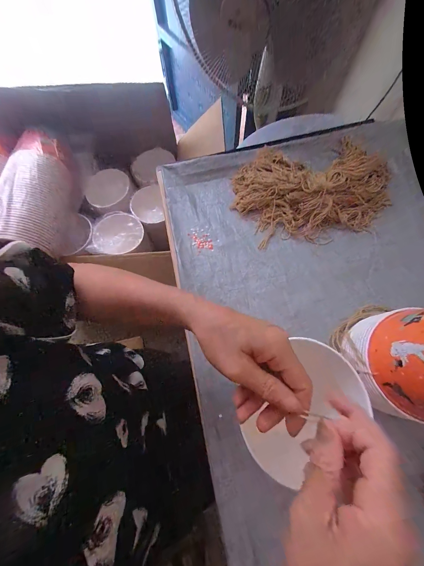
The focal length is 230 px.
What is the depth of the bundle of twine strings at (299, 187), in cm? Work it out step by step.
Edge pixels: (231, 204), (389, 182)
Actual size ≈ 35.9 cm
Size in the image = sqrt((389 - 231)^2 + (204 - 182)^2) = 160 px
Distance = focal length * actual size / size in the image = 230 * 35.9 / 160 = 51.6 cm
